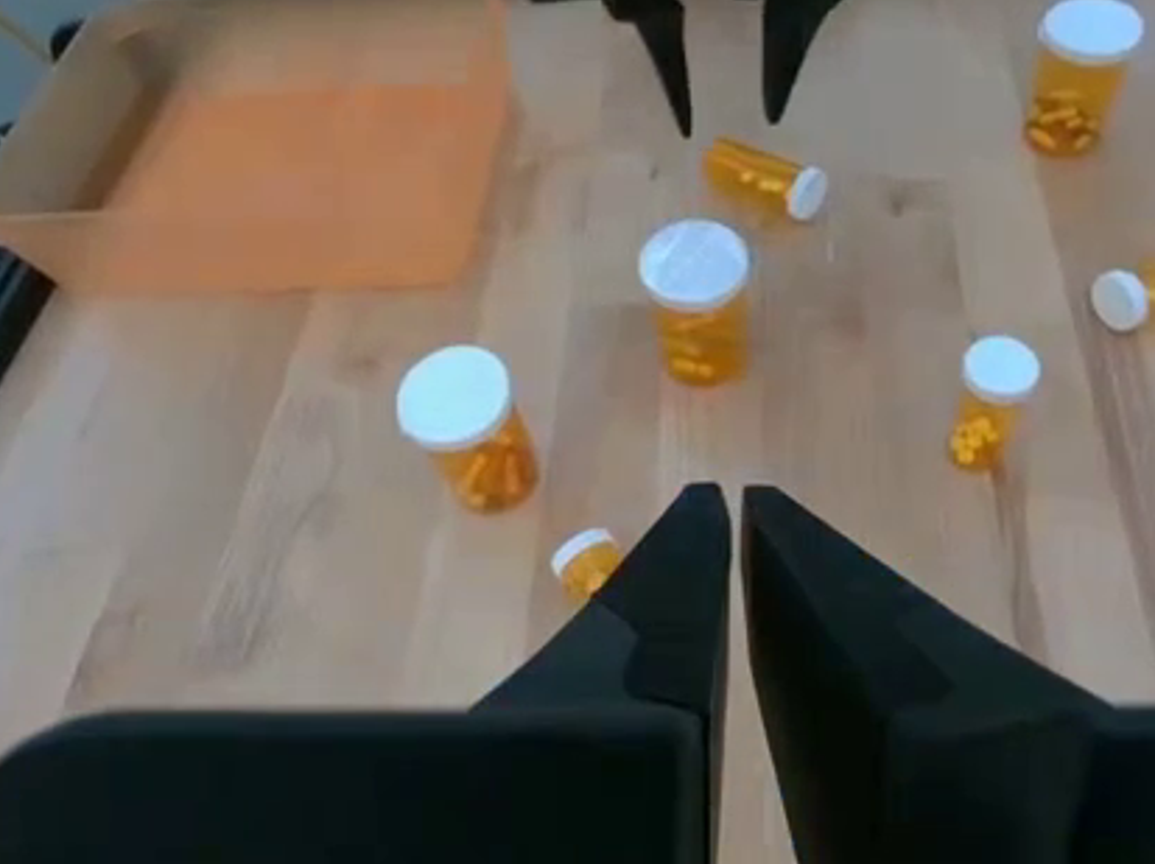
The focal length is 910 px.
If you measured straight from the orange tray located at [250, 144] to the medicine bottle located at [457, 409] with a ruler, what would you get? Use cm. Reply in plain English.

Estimated: 31.2 centimeters.

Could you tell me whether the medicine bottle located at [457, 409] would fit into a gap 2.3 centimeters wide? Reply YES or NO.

NO

